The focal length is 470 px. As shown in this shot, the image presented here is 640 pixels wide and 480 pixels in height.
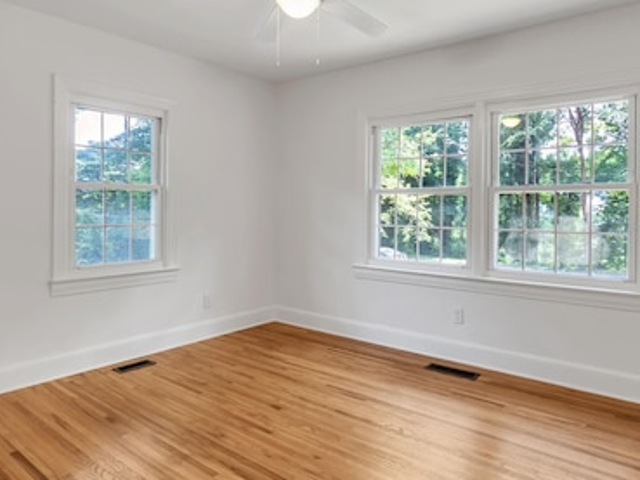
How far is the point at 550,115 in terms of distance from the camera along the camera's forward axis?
3472 mm

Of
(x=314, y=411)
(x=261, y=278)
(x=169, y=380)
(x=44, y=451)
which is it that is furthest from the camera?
(x=261, y=278)

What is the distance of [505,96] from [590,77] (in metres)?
0.59

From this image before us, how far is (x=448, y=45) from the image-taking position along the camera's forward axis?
12.7 feet

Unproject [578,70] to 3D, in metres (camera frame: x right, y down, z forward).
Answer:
(1.83, -1.21, 3.23)

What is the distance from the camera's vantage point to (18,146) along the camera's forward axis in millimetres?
3349

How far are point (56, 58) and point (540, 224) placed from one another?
3.82 m

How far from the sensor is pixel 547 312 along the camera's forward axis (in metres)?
3.44

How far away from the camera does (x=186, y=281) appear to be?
4.46 meters

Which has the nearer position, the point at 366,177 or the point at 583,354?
the point at 583,354

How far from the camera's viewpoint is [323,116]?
4801 millimetres

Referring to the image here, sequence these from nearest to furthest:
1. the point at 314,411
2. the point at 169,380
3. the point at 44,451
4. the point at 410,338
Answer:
the point at 44,451 < the point at 314,411 < the point at 169,380 < the point at 410,338

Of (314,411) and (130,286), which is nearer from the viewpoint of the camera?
(314,411)

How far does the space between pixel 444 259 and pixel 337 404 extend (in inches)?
65.1

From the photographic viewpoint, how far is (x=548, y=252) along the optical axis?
352 cm

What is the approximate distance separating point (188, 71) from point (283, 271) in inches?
88.8

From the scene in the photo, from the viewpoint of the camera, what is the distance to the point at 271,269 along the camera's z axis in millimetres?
5266

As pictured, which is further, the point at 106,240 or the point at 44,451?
the point at 106,240

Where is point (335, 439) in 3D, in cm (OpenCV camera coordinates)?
(9, 108, 263)

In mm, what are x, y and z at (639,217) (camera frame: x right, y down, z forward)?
(2124, -155, 3068)

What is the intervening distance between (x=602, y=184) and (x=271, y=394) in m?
2.71

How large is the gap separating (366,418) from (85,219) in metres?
2.62

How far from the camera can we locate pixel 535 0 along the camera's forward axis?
117 inches
